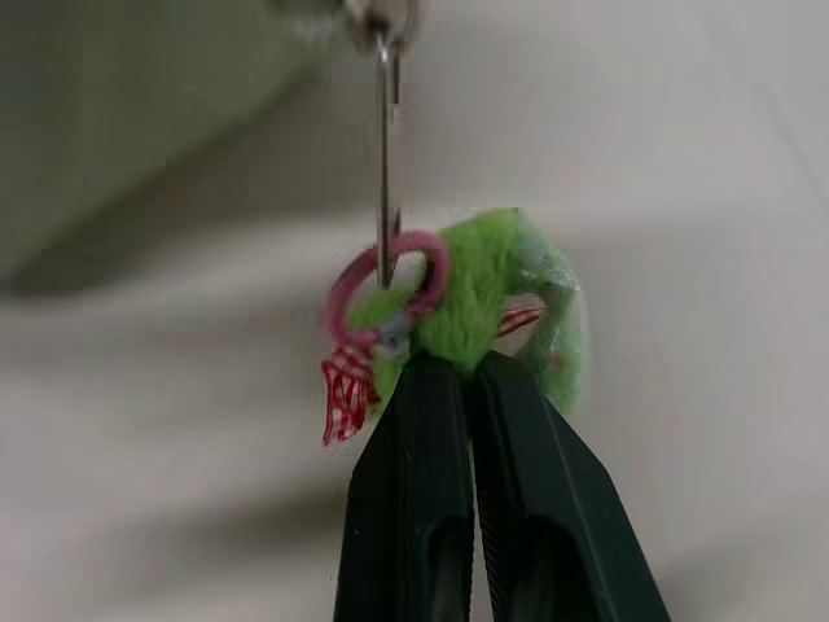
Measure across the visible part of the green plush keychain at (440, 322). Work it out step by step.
Physical size ~ 4.5 cm
Opposite edges: (334, 336), (582, 305)
Size in the image = sqrt((582 - 334)**2 + (336 - 305)**2) = 250 px
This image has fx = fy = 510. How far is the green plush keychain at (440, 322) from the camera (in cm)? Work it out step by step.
Distance from the camera = focal length * physical size / size in the image = 510 * 4.5 / 250 = 9.2 cm
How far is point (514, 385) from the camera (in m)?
0.08
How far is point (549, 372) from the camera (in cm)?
9.0
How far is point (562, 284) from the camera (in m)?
0.09
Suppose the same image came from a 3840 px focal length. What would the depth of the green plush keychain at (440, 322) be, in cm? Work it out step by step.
Distance from the camera = focal length * physical size / size in the image = 3840 * 4.5 / 250 = 69.1 cm
